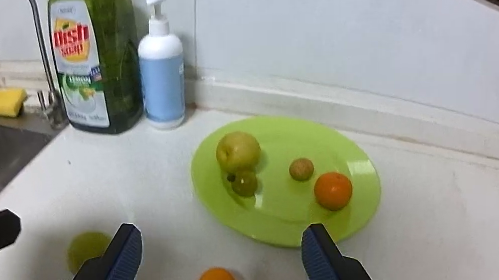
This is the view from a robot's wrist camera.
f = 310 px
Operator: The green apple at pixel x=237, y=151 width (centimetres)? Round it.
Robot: 5
